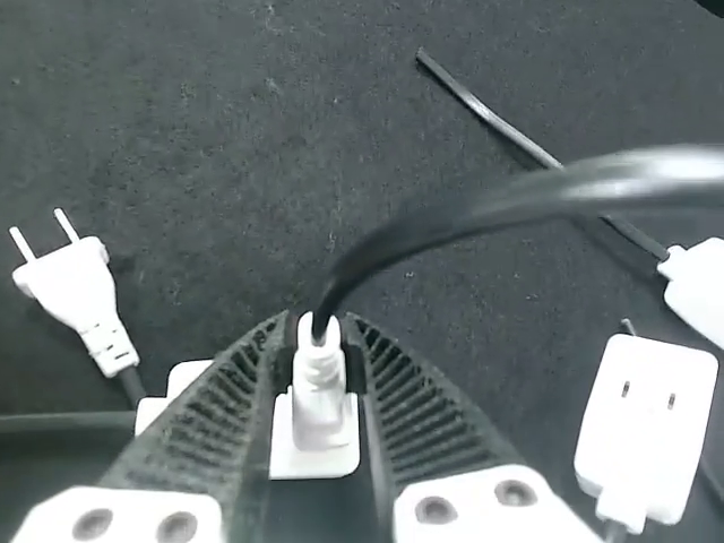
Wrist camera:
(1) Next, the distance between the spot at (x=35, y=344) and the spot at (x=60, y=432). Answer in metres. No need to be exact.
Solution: About 0.03 metres.
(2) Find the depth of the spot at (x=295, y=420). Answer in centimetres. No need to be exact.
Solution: About 12 centimetres.
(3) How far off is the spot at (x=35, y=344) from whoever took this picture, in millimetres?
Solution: About 147 millimetres.
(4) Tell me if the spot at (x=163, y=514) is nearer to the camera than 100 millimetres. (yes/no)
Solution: Yes.
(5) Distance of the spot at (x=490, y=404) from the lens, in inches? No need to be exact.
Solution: About 6 inches.
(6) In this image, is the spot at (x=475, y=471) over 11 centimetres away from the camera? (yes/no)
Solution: No.
